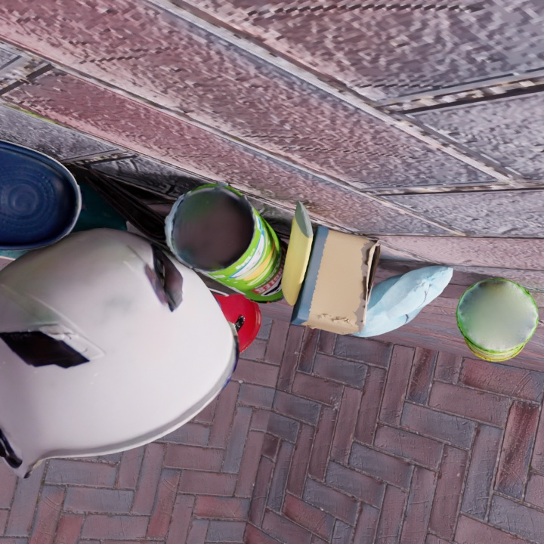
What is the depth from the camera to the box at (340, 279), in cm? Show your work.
Edges: (347, 233), (325, 331)
Physical size across the view ≈ 9.5 cm
Size in the image = √((347 − 325)² + (331 − 233)²) = 100 px
Focal length ≈ 690 px
Distance = focal length × physical size ÷ size in the image = 690 × 9.5 ÷ 100 = 65.5 cm
